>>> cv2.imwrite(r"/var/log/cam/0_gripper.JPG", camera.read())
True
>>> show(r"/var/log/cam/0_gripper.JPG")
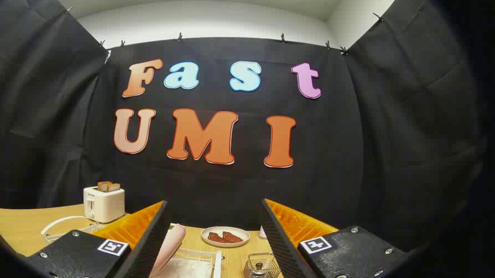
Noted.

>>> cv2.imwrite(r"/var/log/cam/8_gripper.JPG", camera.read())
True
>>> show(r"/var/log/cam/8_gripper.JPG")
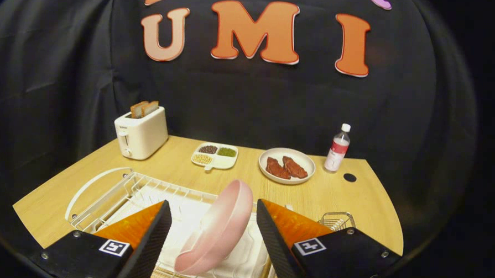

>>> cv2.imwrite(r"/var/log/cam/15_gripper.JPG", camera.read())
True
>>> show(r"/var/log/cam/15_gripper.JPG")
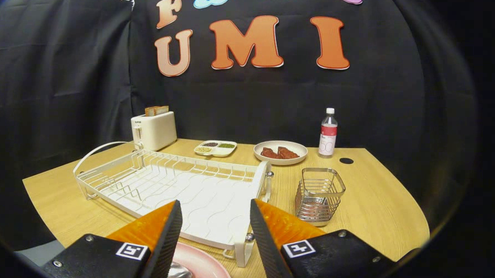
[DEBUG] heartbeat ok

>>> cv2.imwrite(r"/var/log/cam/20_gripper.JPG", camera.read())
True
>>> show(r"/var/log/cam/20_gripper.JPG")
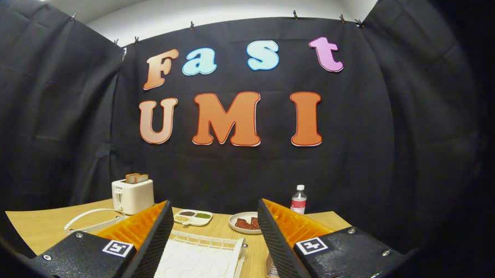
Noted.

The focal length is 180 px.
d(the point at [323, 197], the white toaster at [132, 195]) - 85 centimeters
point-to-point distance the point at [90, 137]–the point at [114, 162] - 25 centimeters
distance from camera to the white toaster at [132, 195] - 58 centimeters
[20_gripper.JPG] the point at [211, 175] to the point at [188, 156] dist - 18 centimeters
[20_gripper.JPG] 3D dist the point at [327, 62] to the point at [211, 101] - 73 centimeters
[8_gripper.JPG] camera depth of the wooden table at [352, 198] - 46 centimeters
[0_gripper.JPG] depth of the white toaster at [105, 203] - 49 centimeters
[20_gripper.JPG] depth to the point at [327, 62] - 91 centimeters
